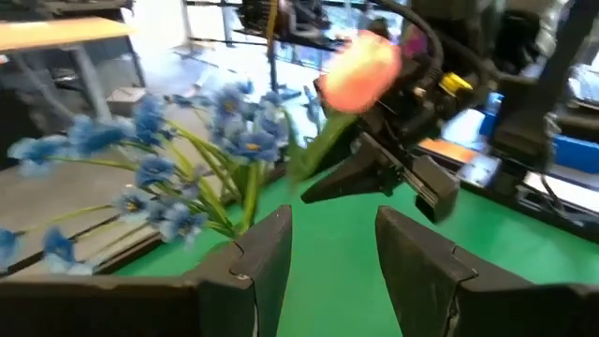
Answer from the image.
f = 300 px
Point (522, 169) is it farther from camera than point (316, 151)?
Yes.

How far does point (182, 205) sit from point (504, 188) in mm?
597

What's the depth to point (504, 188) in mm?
586

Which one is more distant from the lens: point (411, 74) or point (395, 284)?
point (411, 74)

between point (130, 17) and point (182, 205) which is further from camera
point (130, 17)

